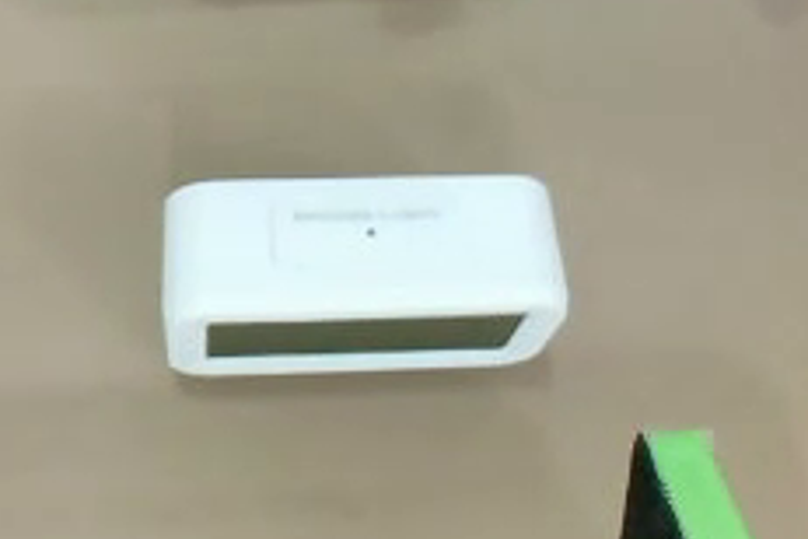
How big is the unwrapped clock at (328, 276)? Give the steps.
Physical size ≈ 13.1 cm
Opposite edges: (161, 280), (560, 271)
Size in the image = sqrt((560 - 161)^2 + (280 - 271)^2) = 399 px
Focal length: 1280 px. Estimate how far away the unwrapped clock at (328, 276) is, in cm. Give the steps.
Distance = focal length * physical size / size in the image = 1280 * 13.1 / 399 = 42.0 cm
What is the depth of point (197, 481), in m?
0.444
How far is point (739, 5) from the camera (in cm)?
54.6
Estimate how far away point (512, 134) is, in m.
0.513
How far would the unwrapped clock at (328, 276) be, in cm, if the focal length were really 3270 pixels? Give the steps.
Distance = focal length * physical size / size in the image = 3270 * 13.1 / 399 = 107.4 cm
